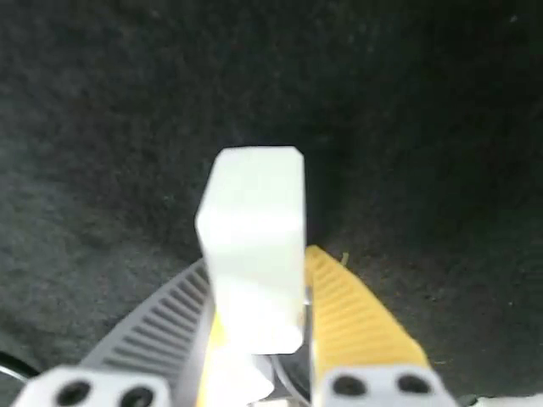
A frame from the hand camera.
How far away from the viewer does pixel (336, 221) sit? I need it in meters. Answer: 0.11
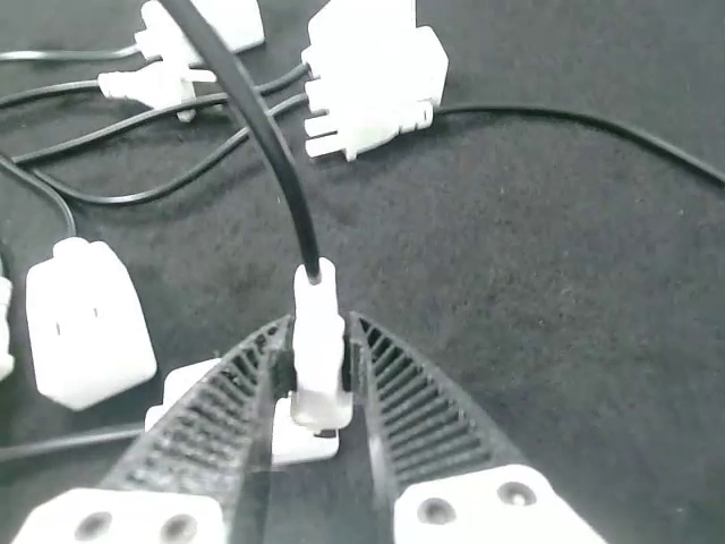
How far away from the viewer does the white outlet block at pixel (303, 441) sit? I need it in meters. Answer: 0.15
